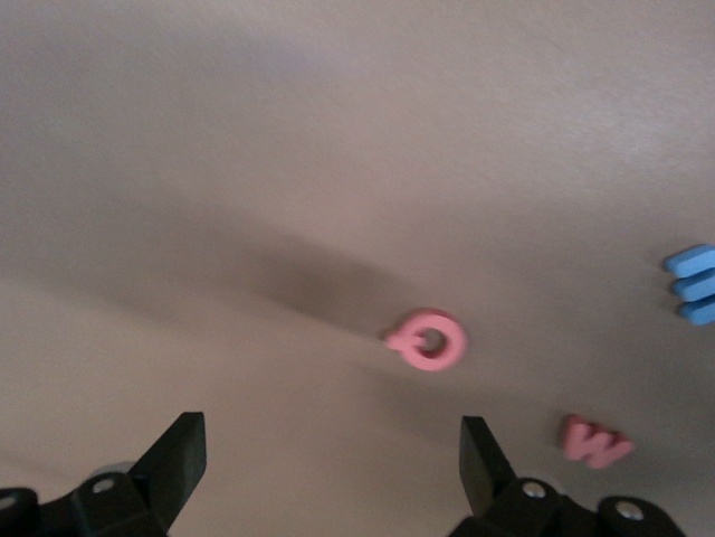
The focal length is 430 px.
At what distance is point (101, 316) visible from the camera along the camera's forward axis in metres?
0.237

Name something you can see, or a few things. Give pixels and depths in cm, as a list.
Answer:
- pink letter [427, 339]: 22.8 cm

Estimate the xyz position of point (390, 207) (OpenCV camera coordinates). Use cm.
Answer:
(1.4, -3.1, 20.5)

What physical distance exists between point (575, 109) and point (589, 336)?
0.369 feet

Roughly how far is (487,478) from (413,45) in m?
0.164

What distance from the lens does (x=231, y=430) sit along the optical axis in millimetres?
260

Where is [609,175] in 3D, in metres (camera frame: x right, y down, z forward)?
(0.112, -0.044, 0.193)

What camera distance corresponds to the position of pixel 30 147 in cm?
20.6

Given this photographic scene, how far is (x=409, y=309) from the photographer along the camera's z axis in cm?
22.3

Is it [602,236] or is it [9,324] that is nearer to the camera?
[602,236]

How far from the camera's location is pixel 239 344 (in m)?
0.238

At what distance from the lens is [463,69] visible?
18.2cm

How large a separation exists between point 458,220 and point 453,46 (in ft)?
0.245

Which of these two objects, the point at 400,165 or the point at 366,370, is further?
the point at 366,370

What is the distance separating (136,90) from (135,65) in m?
0.010

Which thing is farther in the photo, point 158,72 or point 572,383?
point 572,383

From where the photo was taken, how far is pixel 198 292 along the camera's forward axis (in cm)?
22.8

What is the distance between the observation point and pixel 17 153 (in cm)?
20.8
